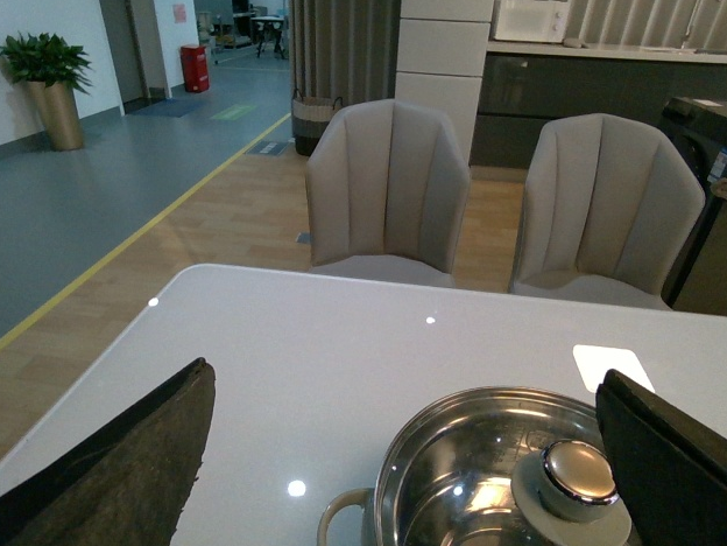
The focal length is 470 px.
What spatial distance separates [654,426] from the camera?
82 mm

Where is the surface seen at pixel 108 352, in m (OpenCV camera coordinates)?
(-0.354, 0.111, 0.639)

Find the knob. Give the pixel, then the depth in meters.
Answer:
(579,475), 0.262 meters

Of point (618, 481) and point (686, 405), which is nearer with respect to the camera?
point (618, 481)

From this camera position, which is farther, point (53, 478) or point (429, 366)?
point (429, 366)

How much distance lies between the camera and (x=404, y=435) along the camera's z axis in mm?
352

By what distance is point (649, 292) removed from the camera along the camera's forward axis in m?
1.379

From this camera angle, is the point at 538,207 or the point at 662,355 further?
the point at 538,207

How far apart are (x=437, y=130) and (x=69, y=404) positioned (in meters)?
1.142

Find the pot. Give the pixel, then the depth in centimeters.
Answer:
[454, 484], 38.5 centimeters

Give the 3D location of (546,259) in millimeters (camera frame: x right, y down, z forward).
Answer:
(564, -41, 1431)

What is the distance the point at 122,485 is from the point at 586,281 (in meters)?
1.544

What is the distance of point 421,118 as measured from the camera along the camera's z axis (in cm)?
137.9

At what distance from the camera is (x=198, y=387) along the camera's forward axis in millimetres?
90

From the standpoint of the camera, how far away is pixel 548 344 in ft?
2.277

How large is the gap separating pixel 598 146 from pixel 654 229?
0.938 feet

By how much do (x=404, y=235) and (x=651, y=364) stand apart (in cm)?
91.5

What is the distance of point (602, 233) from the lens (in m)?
1.395

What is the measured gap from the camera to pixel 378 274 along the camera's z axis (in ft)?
4.668
